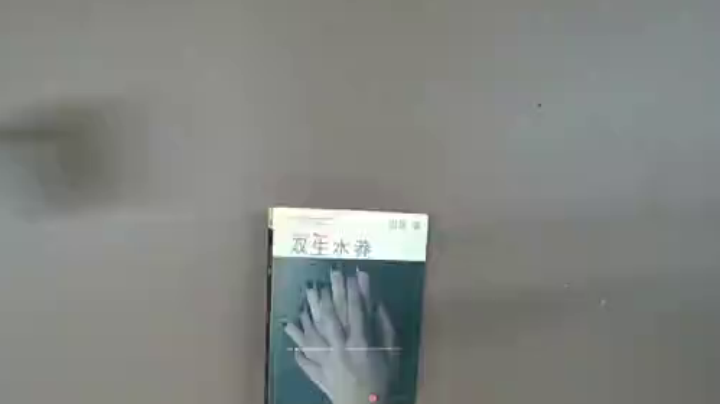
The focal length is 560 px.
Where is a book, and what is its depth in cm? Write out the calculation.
Pixel: (347, 269)
Endpoints: (267, 309), (421, 312)
Apparent span = sqrt((421 - 267)^2 + (312 - 309)^2) = 154 px
Actual span: about 16.5 cm
Distance = focal length * actual span / apparent span = 560 * 16.5 / 154 = 60.0 cm
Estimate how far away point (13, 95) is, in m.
0.580
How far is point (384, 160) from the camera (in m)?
0.589
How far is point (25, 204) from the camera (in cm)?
59.5
